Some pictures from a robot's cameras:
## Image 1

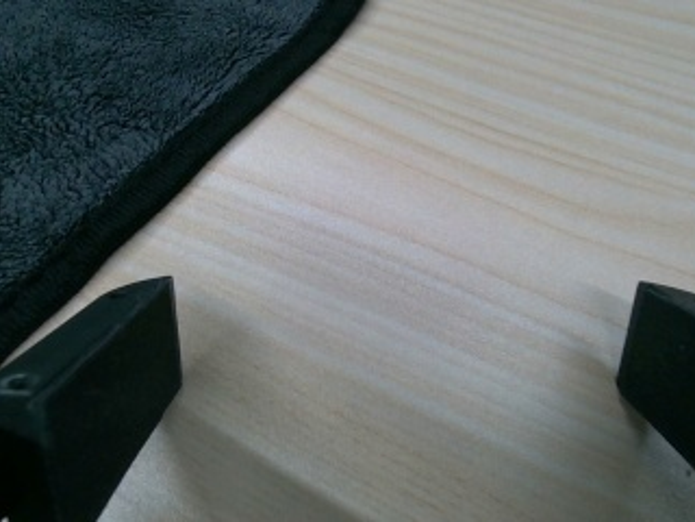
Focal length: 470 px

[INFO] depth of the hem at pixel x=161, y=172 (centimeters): 12.1
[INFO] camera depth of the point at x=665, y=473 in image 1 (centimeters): 8.8
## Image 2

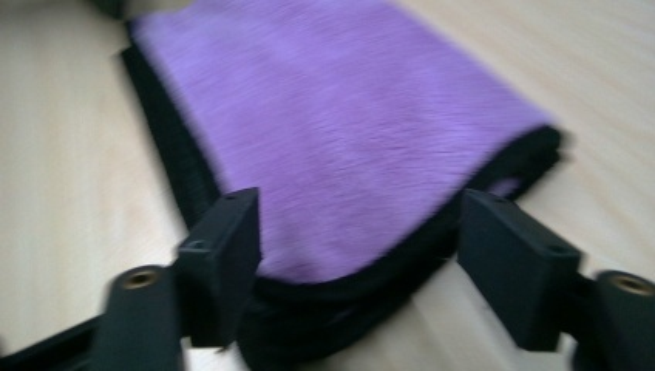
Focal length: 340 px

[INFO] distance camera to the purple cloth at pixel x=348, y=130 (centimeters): 15.9
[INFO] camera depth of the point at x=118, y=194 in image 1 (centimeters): 11.8
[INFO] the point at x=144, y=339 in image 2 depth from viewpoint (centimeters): 4.9
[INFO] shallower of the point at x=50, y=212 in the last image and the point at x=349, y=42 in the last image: point at x=50, y=212 in the last image
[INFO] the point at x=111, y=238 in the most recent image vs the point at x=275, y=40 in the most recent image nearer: point at x=111, y=238 in the most recent image
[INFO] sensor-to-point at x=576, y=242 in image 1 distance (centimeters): 11.2
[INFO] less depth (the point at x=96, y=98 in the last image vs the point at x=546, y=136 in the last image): point at x=546, y=136 in the last image
